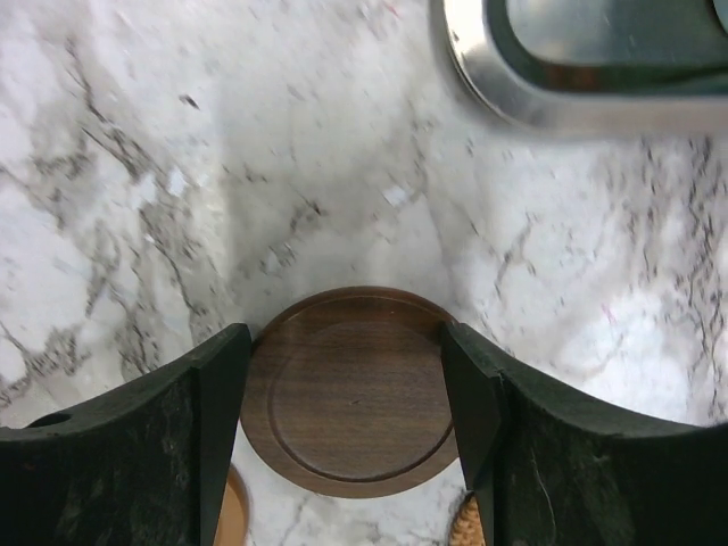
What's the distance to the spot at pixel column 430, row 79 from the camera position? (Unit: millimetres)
130mm

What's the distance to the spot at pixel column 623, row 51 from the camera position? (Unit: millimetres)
128mm

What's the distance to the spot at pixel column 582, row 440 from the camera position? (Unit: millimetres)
56mm

